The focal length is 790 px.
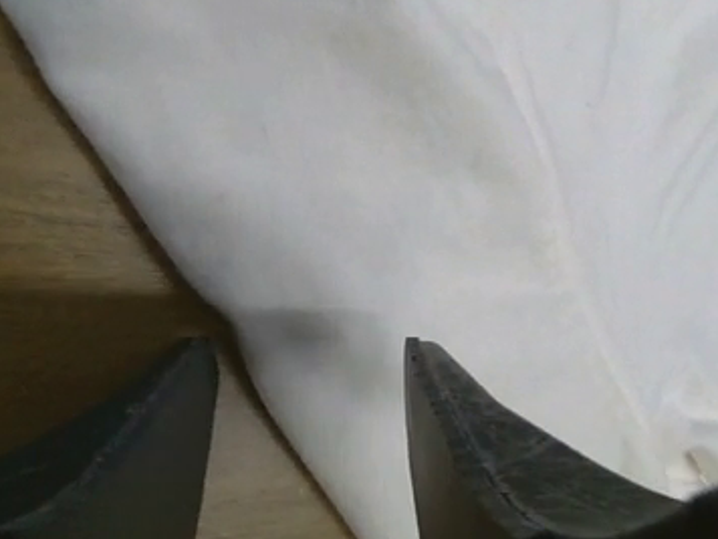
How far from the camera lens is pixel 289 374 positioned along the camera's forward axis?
0.507 ft

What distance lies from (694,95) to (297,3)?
0.130 metres

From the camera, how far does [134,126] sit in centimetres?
12.9

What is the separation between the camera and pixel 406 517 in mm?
180

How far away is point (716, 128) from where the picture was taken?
8.75 inches

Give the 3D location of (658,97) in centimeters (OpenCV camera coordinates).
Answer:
(7.8, -4.4, 20.5)

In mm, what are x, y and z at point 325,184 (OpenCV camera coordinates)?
(-6, -15, 144)

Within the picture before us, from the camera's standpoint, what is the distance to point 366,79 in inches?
5.62

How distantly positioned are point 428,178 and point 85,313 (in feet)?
0.230

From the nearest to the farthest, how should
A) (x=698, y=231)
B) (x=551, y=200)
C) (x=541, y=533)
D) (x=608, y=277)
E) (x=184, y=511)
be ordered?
(x=541, y=533)
(x=184, y=511)
(x=551, y=200)
(x=608, y=277)
(x=698, y=231)

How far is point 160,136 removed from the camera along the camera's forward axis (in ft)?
0.425

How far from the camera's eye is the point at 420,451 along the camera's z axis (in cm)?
13.2

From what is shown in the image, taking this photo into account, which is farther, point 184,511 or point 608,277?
point 608,277

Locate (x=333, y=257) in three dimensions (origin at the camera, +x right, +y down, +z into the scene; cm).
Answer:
(-0.5, -0.2, 15.0)

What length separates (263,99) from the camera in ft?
0.440

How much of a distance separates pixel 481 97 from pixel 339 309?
50 mm

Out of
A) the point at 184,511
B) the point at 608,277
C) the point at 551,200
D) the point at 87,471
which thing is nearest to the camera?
the point at 87,471

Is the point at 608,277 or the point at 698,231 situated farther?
the point at 698,231

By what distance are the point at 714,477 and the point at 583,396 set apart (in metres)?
0.073

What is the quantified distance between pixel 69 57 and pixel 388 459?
4.04 inches

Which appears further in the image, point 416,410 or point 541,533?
point 416,410

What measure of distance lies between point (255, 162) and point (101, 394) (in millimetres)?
51

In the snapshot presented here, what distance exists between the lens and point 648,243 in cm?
21.2
